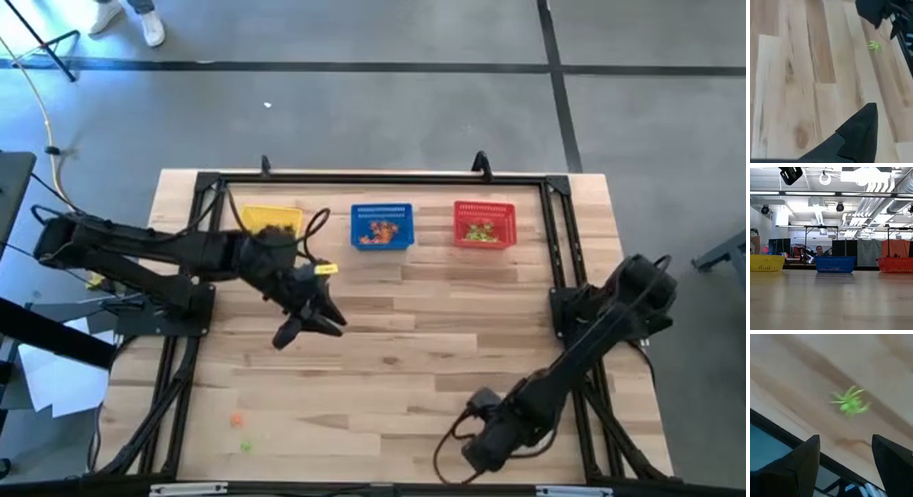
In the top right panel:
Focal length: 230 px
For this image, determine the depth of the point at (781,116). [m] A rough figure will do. Looks like 0.37 m.
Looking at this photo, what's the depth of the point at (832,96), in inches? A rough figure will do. Depth: 16 in.
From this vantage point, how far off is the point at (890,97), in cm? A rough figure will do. Looks like 45 cm.
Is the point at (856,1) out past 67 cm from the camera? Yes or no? No.
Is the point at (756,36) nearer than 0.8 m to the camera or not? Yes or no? Yes.
